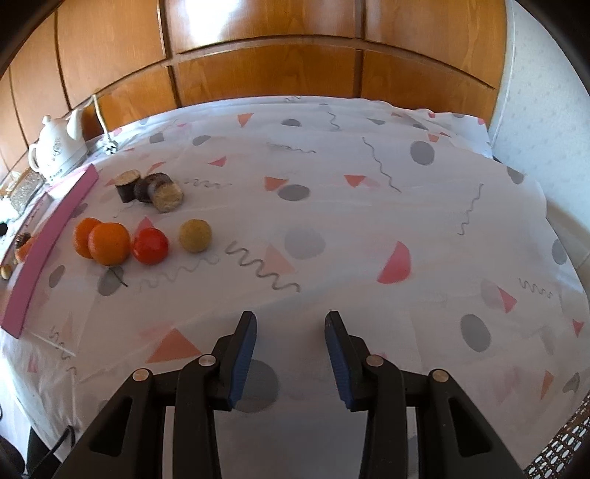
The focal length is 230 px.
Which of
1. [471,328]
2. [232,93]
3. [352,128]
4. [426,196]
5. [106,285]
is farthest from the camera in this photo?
[232,93]

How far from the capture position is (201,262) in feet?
0.519

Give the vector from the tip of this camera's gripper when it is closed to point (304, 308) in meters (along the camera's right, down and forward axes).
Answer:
(0.008, -0.006, 0.003)

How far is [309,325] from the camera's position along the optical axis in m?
0.125

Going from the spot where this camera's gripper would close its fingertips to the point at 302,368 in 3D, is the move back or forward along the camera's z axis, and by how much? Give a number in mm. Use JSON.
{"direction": "back", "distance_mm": 20}

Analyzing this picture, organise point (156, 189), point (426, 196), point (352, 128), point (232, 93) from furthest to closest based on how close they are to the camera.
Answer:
point (232, 93) > point (352, 128) > point (426, 196) > point (156, 189)

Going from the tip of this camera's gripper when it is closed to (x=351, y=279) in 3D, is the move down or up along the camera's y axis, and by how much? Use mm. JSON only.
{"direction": "up", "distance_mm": 22}

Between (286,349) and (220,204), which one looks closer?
(286,349)

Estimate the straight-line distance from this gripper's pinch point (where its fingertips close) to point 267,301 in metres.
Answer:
0.019

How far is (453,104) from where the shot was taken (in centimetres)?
32.4

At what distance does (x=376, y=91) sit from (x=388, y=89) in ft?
0.094

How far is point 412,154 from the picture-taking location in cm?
21.3

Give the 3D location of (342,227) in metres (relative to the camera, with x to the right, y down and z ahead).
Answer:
(0.041, -0.023, 0.174)

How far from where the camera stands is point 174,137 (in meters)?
0.301

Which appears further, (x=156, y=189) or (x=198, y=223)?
(x=156, y=189)

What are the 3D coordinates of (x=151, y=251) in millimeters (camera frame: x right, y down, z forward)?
(-105, -4, 149)

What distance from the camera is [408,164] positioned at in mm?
216

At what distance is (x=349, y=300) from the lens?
0.440 feet

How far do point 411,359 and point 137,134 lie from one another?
1.981 feet

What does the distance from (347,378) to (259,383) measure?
0.053 meters

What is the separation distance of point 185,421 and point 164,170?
29.5 cm

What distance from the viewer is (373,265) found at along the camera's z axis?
15.0 cm

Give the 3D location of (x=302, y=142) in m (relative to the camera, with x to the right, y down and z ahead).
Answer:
(0.016, -0.151, 0.272)

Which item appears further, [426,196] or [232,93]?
[232,93]

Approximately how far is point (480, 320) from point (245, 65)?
0.521 meters

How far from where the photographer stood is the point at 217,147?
0.912 feet

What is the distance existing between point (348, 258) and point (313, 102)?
0.365 meters
